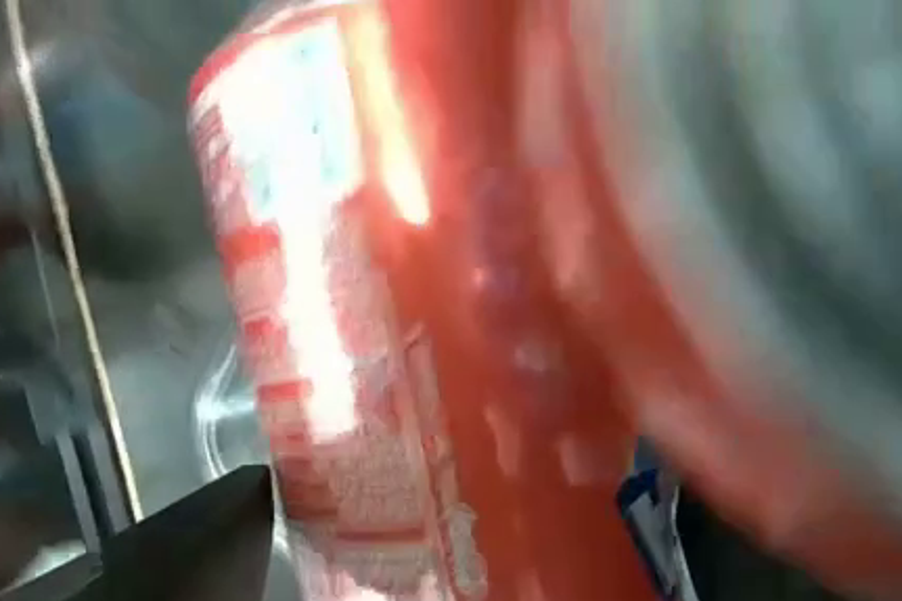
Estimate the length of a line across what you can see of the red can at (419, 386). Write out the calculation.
Real span ≈ 4.1 cm
Edges: (267, 429), (586, 341)
Apparent span = √((586 − 267)² + (429 − 341)²) = 331 px
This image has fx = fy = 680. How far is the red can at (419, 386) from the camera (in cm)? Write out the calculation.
Distance = focal length × real span / apparent span = 680 × 4.1 / 331 = 8.4 cm
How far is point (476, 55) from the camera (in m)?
0.071
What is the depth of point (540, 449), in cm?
7.7
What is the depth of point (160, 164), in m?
0.153
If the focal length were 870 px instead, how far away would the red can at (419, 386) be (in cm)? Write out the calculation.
Distance = focal length × real span / apparent span = 870 × 4.1 / 331 = 10.8 cm
